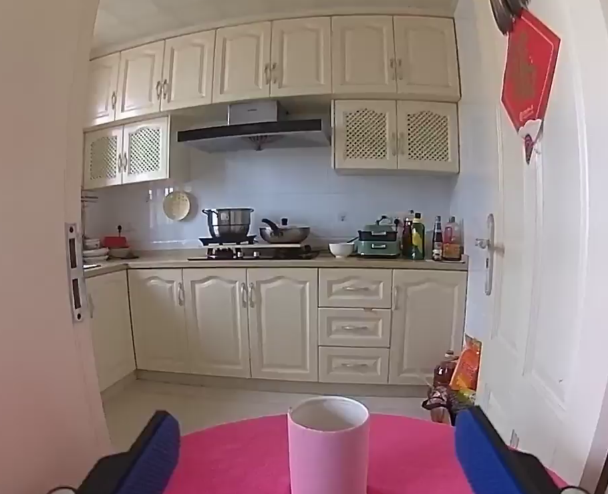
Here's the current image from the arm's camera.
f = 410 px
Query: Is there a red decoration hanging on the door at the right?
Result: Yes, a red decoration hangs on the door.
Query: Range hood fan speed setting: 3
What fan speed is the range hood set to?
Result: The range hood is set to fan speed 3.
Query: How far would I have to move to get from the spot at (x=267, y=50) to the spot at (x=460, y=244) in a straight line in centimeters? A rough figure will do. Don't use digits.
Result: one hundred sixty-four centimetres
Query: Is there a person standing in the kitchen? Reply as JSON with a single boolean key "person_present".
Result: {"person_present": false}
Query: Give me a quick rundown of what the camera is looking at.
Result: The view looks through an open doorway into a kitchen with cream cabinets above and below a counter. Pots, bottles and other kitchen items sit along the counter under a range hood. In the foreground there's a pink cup on a pink surface, with the blue and black gripper fingers on either side.
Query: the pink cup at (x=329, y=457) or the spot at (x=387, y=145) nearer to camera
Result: the pink cup at (x=329, y=457)
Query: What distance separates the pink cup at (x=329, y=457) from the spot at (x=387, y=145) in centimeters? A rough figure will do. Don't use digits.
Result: two hundred twenty-three centimetres
